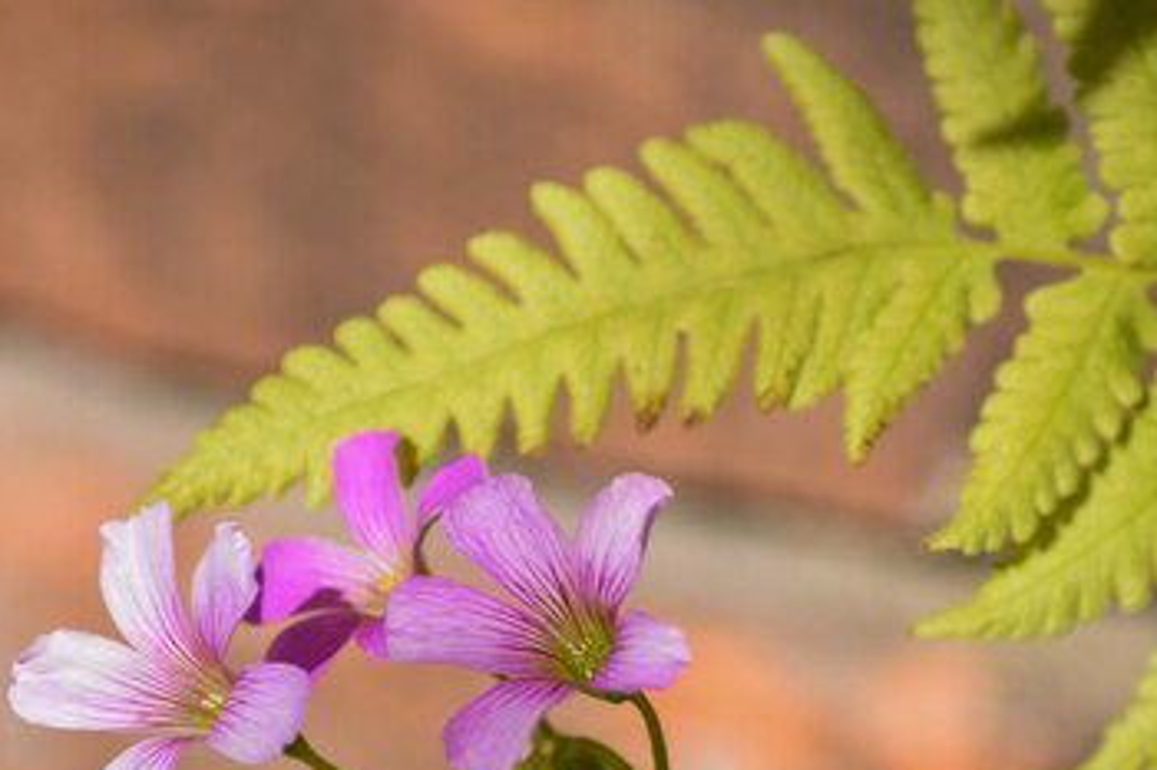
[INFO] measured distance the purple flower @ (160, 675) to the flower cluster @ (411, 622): 1.9 centimeters
